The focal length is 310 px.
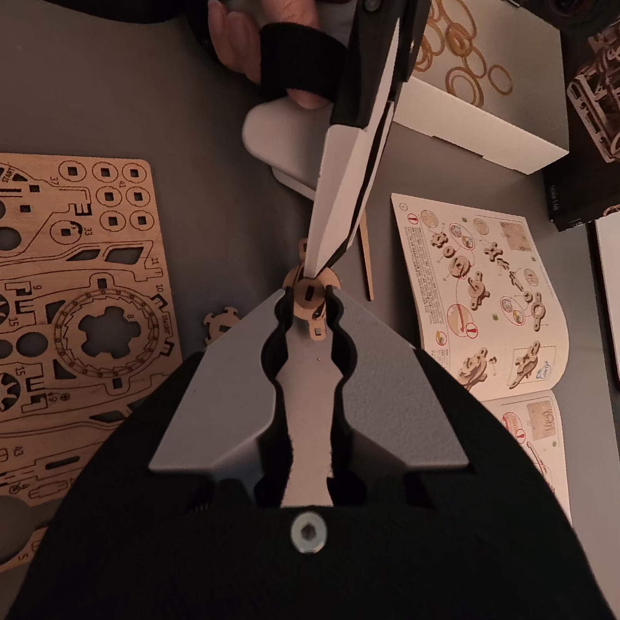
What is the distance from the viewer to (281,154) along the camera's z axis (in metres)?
0.141

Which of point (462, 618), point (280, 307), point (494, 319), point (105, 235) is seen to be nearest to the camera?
point (462, 618)

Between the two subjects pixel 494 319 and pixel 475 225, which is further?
pixel 475 225

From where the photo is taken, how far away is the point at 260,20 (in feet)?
0.487

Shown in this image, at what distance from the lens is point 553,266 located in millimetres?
275

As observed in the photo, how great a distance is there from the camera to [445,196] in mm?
237

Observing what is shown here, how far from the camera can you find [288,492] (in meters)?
0.160

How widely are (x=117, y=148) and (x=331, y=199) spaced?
0.365 ft

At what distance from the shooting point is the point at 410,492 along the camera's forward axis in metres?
0.062

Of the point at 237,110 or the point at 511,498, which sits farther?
the point at 237,110

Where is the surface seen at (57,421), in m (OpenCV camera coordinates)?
(-0.104, 0.046, 0.128)

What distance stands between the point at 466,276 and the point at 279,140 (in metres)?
0.154

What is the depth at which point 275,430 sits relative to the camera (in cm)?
7.2

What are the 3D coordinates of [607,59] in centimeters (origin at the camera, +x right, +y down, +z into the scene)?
(23.4, -19.6, 24.4)

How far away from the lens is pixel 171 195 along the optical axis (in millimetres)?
161

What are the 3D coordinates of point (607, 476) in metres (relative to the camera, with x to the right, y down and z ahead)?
(0.257, 0.144, 0.261)

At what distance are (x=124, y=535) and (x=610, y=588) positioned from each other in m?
0.381

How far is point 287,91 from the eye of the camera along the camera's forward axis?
13.5 centimetres

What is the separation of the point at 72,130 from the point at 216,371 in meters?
0.146

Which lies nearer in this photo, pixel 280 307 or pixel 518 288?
pixel 280 307

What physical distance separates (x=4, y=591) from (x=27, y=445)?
0.052 meters

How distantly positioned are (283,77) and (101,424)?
0.535 ft

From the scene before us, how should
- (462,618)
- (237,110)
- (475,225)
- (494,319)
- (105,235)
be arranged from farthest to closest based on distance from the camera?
(475,225), (494,319), (237,110), (105,235), (462,618)
